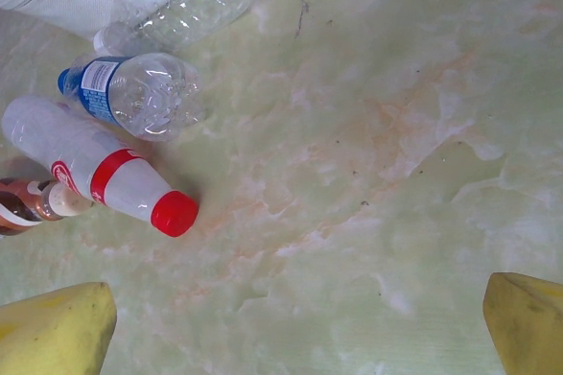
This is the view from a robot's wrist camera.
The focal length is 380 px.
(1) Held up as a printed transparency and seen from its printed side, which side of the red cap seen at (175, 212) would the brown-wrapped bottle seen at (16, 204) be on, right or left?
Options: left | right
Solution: left
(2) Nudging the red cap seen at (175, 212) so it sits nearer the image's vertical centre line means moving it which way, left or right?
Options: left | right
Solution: right
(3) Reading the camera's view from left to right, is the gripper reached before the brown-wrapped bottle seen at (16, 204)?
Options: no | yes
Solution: no
